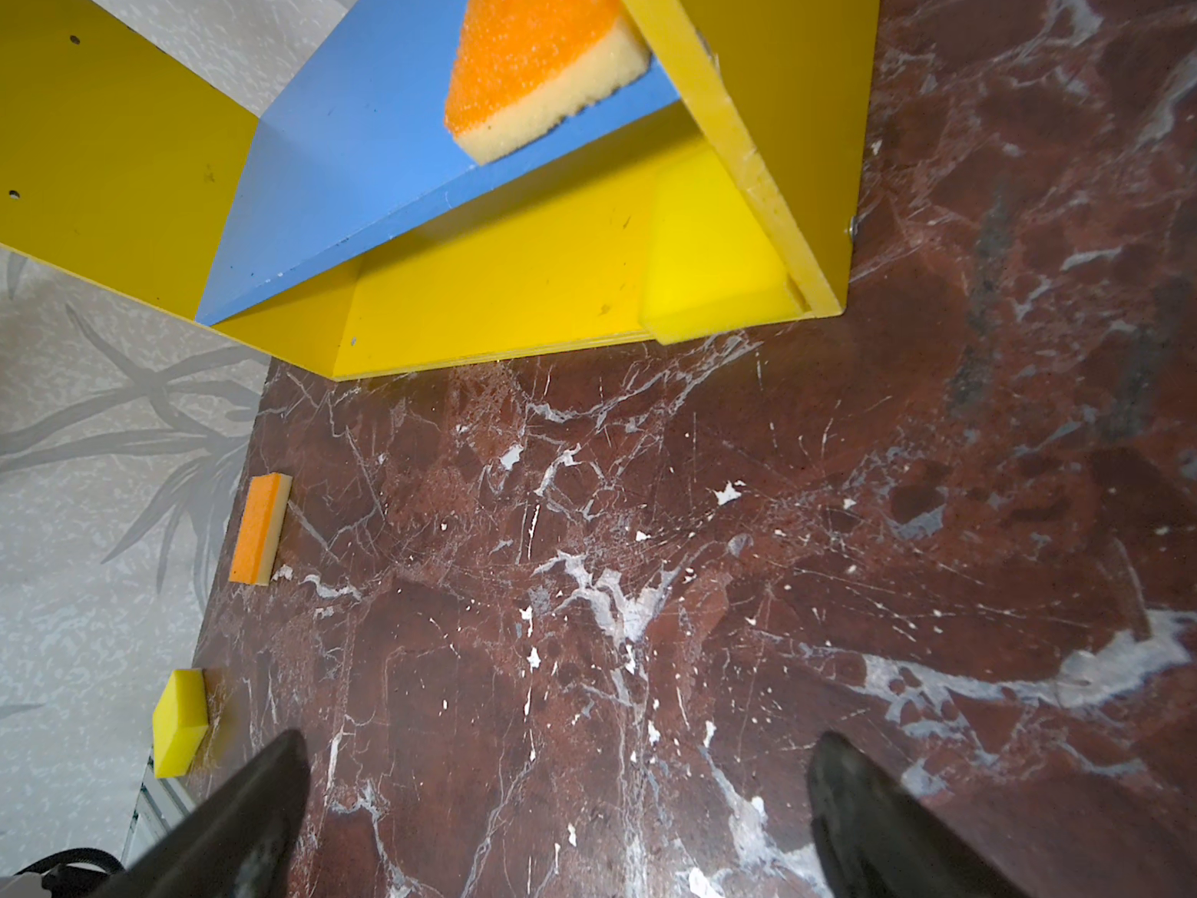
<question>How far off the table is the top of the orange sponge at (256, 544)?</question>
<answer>0.8 inches.</answer>
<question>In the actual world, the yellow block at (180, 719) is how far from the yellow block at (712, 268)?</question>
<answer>27.0 inches.</answer>
